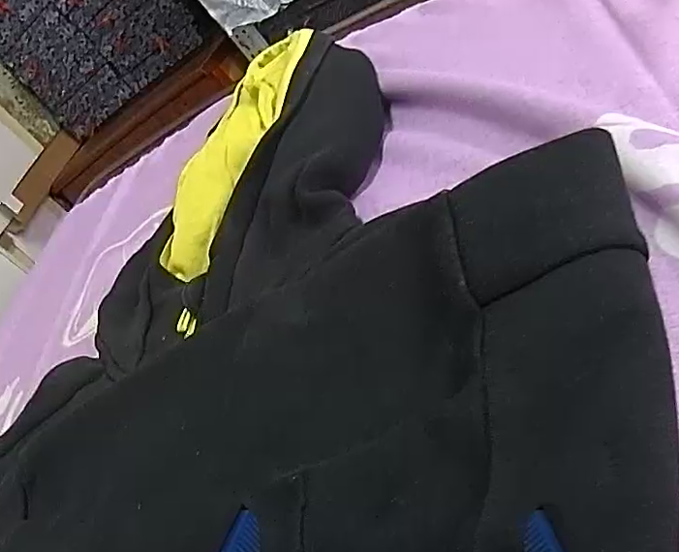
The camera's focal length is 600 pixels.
What is the range offset of the spot at pixel [154, 325] behind the spot at pixel [503, 284], in inches? No need to be exact.
5 in more distance.
What's the camera depth reading for the spot at pixel [2, 245], in inches? No need to be exact.
The spot at pixel [2, 245] sits about 52 in away.
Which has the larger depth value, the spot at pixel [266, 105] or the spot at pixel [162, 338]?
It would be the spot at pixel [266, 105].
What's the distance from my viewpoint to the spot at pixel [454, 3], in inches? No need to be exact.
That's 17 in.
What distance is the spot at pixel [154, 35] from the camera at, in inches? No need to be exact.
Estimated at 50 in.
how far between the spot at pixel [454, 3] and the spot at pixel [2, 245]
(in inches) No need to be exact.
About 50 in apart.
